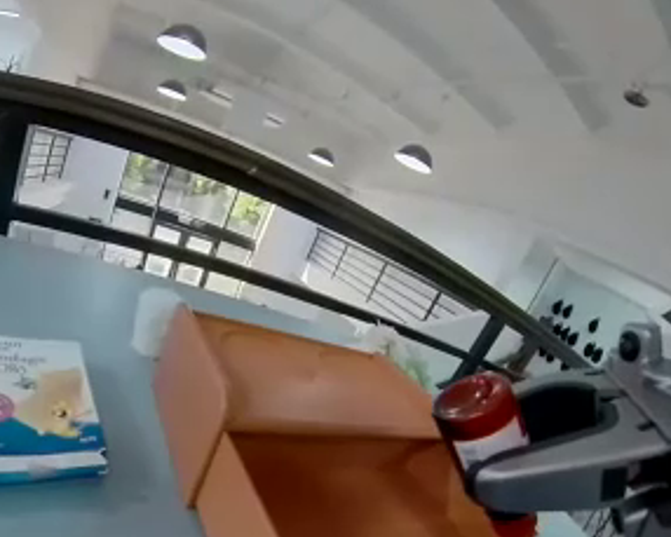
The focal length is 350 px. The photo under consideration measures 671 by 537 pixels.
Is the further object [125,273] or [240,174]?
[240,174]

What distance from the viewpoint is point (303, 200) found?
751 mm

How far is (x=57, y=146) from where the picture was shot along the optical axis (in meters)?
3.916

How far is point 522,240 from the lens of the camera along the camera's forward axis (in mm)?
4603

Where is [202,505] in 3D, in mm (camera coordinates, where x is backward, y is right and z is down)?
(-155, -73, 129)

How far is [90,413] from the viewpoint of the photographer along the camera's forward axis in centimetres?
17.5

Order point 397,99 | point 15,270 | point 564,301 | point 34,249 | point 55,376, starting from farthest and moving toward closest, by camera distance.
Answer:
1. point 564,301
2. point 397,99
3. point 34,249
4. point 15,270
5. point 55,376

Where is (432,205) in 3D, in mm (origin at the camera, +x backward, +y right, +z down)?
(-5749, 1506, -1017)

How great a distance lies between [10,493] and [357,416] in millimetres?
232

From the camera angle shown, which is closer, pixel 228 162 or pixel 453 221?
pixel 228 162

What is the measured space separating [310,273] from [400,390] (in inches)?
221.57

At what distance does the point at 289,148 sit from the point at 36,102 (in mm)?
5461

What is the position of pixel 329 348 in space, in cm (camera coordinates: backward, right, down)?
(-35.5, -0.5, 8.0)

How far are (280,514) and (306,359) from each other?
13.8cm

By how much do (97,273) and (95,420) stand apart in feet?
1.194

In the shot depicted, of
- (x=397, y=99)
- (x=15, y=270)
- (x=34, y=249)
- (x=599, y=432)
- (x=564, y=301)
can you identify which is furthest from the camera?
(x=564, y=301)

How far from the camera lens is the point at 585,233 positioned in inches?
152.54

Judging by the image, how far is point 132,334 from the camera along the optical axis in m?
0.337

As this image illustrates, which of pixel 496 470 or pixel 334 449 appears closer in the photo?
pixel 496 470

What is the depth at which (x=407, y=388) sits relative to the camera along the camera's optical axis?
1.148 ft

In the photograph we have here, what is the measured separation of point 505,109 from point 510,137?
1.413 feet

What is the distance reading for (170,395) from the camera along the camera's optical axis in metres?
0.226

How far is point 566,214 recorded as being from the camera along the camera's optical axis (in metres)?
4.081
